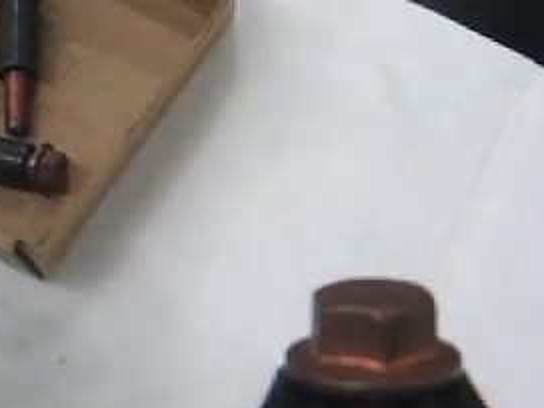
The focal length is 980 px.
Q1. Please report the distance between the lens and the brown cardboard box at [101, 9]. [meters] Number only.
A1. 0.458

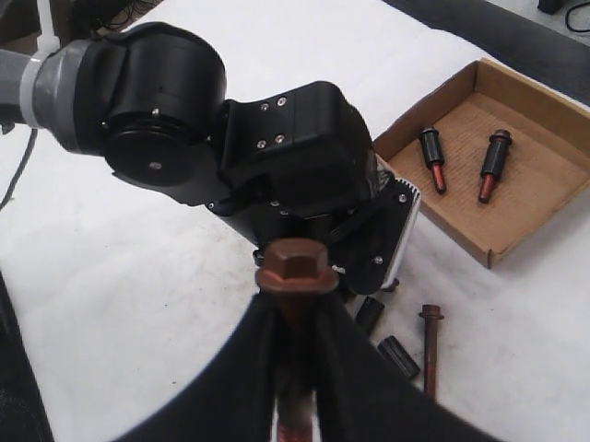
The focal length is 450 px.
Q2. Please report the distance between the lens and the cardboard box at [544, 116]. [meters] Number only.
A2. 0.434

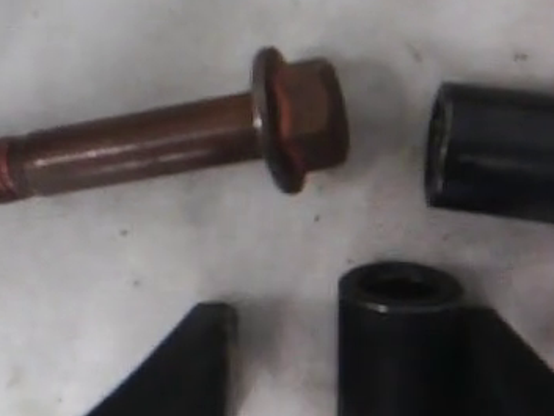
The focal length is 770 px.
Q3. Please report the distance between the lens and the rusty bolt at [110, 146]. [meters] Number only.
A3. 0.110

